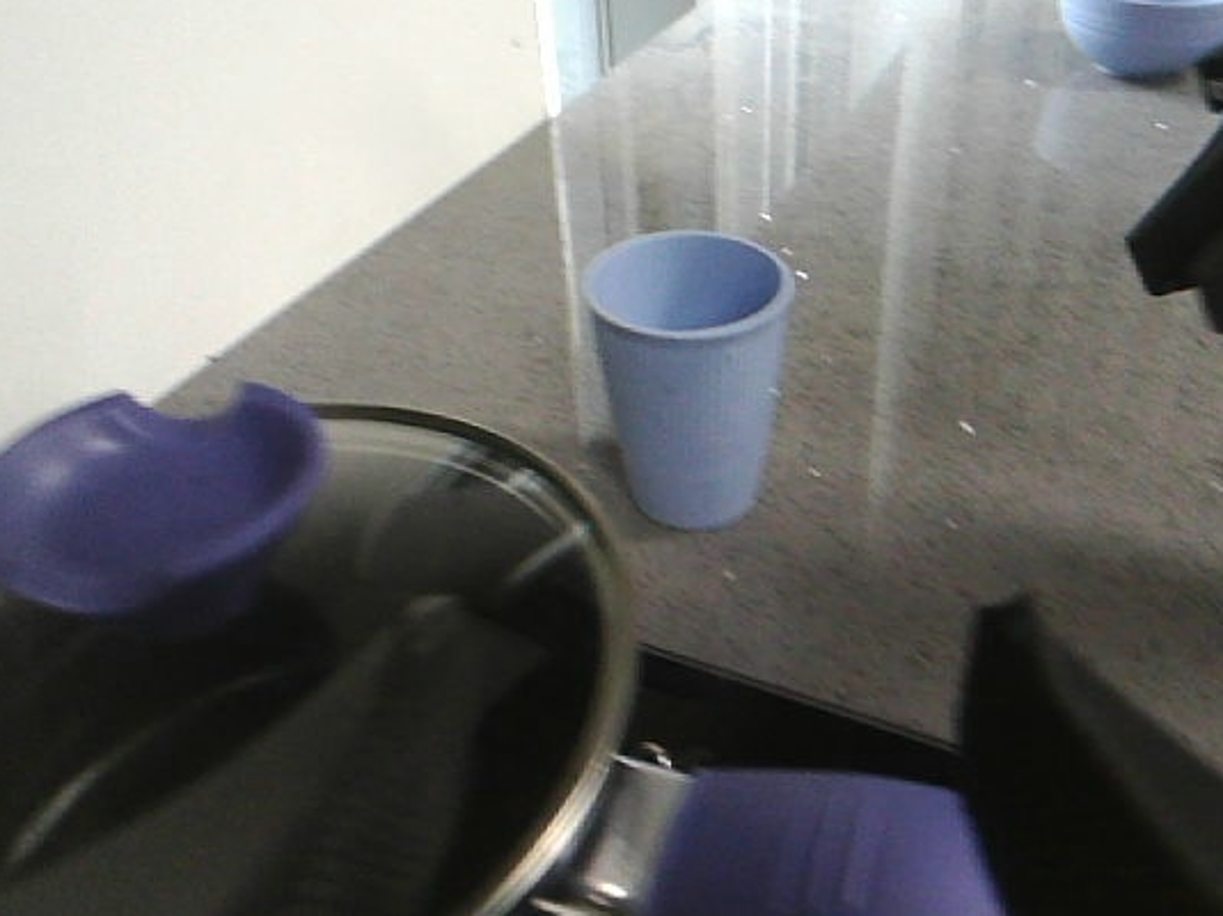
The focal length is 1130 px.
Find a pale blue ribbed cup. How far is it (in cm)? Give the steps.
Location: (688, 303)
Opposite edges: (689, 232), (689, 527)
Apparent span = 527 - 232 = 295 px
Physical span ≈ 12.7 cm
Depth = focal length × physical span / apparent span = 1130 × 12.7 / 295 = 48.6 cm
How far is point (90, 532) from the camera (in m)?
0.21
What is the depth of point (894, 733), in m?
0.39
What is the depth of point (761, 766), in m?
0.38
